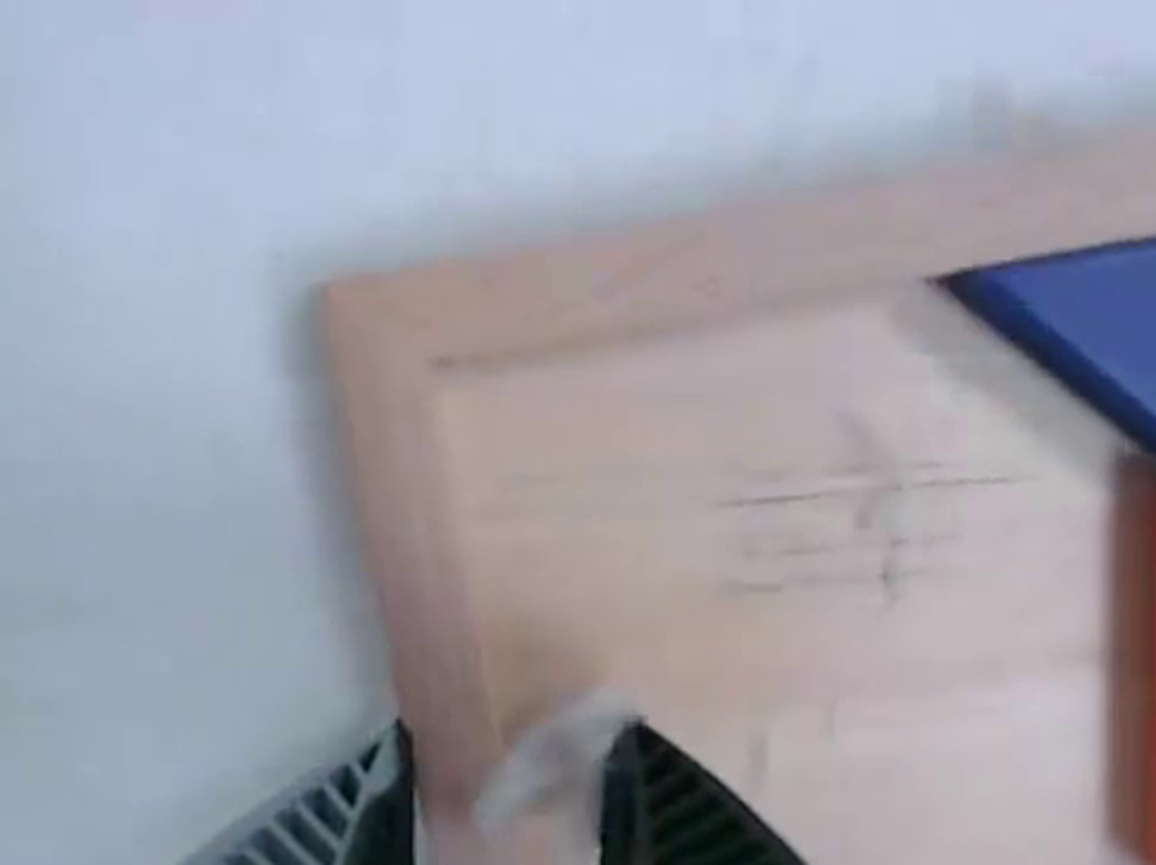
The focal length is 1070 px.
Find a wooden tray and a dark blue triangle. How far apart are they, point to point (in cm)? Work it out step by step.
Wooden tray: pixel (711, 465), depth ≈ 11.2 cm
Dark blue triangle: pixel (1135, 320), depth ≈ 10.3 cm
Difference in the image plane ≈ 4.0 cm
Depth difference = 11.2 - 10.3 = 0.9 cm
Total distance = √(difference in the image plane² + depth difference²) = √(4.0² + 0.9²) = 4.1 cm
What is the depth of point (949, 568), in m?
0.115
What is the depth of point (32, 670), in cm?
11.7
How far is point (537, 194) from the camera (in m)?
0.104
